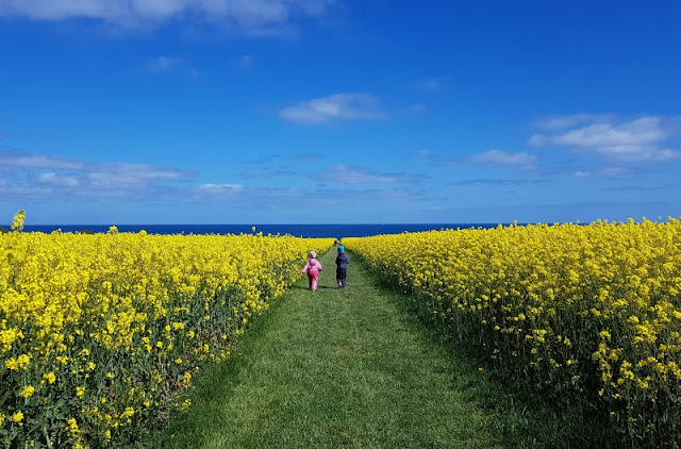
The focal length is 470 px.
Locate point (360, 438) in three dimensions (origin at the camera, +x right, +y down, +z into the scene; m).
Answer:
(0.26, 2.82, 6.18)

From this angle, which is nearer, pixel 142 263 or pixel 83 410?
pixel 83 410

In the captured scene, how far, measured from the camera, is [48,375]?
14.3ft

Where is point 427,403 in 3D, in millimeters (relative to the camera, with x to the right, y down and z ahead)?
(1350, 2791, 7301)

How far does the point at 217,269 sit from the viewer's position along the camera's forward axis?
33.3 feet

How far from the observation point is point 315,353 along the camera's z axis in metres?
10.1

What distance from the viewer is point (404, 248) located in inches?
859

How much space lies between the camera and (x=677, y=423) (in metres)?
5.09

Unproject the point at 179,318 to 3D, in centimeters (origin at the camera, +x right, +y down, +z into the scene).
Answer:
(-278, 162, 808)

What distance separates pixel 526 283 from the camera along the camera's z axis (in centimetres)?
921

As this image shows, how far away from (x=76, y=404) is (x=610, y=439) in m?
5.96

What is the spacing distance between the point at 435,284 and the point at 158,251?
909 cm

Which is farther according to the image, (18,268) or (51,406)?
(18,268)

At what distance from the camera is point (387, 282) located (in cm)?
2098

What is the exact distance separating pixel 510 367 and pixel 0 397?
7.31 meters

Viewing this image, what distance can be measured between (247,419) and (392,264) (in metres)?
15.5

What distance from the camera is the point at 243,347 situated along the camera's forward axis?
10.1m

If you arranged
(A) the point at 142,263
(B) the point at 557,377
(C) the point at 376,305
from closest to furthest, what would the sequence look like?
(B) the point at 557,377
(A) the point at 142,263
(C) the point at 376,305

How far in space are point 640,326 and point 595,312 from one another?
114 cm

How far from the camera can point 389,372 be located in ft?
28.9

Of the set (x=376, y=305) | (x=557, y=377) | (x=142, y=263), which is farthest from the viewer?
(x=376, y=305)

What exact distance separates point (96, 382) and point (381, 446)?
3508mm

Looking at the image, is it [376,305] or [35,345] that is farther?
[376,305]
